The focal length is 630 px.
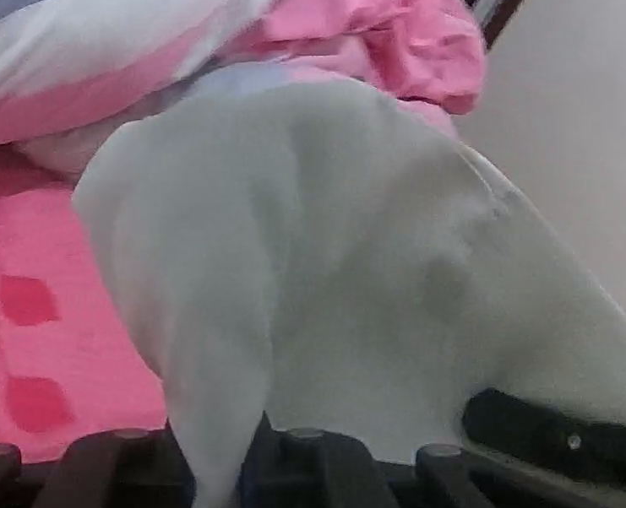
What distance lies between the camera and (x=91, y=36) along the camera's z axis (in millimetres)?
403

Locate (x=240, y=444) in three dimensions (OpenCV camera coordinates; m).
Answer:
(-0.012, 0.032, 0.104)

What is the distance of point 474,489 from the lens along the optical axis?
0.085 meters

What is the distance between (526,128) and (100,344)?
176.4 cm

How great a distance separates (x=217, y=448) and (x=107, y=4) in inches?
15.20

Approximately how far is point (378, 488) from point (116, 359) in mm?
370

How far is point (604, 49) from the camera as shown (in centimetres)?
167.6

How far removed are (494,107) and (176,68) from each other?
173.9cm

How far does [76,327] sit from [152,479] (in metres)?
0.357

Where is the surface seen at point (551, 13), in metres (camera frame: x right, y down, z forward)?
(0.791, -0.766, 1.846)

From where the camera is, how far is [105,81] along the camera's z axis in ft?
1.424

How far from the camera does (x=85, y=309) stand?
17.27 inches

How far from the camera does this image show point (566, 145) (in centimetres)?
178.0

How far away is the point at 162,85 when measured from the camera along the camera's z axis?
484mm

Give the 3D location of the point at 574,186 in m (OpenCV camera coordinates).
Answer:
(0.772, -0.194, 1.748)

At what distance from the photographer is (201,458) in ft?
0.332

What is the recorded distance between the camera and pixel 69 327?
419 mm
